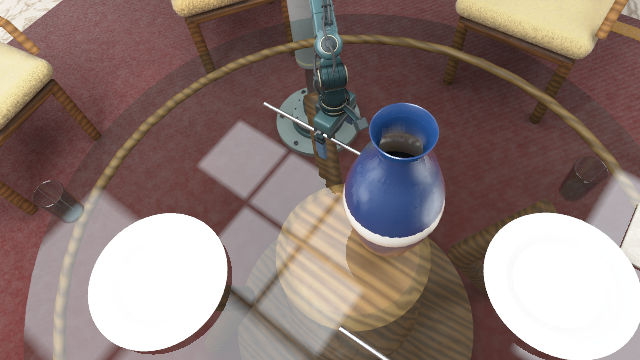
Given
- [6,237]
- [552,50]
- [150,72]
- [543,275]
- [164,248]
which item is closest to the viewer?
[543,275]

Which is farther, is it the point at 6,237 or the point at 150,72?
the point at 150,72

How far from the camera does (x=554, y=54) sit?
169.6 centimetres

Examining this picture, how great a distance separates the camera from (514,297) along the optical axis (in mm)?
915

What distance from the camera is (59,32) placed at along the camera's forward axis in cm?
249.5

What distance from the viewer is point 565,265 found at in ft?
3.110

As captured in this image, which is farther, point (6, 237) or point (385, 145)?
point (6, 237)

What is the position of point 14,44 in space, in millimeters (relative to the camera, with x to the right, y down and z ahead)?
(-1654, -734, 2473)

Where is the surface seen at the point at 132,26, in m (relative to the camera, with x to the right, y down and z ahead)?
(-1.018, -0.833, 2.480)

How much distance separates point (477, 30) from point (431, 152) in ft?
4.130

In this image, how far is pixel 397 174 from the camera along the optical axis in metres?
0.719

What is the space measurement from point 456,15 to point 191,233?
1.922 m

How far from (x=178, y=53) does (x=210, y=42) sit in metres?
0.173

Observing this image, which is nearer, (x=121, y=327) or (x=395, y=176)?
(x=395, y=176)

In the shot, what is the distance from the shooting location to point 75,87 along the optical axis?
2.291 m

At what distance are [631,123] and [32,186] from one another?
2.633 m

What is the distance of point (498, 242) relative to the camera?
96.5cm

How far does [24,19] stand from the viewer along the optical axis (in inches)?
102.13

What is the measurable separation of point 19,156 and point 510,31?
2.179 metres

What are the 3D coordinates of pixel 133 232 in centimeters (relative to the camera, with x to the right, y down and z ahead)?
(-42.2, 11.9, 103.5)

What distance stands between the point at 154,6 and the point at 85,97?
67.4 centimetres

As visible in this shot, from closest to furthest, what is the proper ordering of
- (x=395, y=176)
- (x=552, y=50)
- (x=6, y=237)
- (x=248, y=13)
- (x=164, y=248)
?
(x=395, y=176) < (x=164, y=248) < (x=552, y=50) < (x=6, y=237) < (x=248, y=13)

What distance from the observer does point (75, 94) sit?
7.443ft
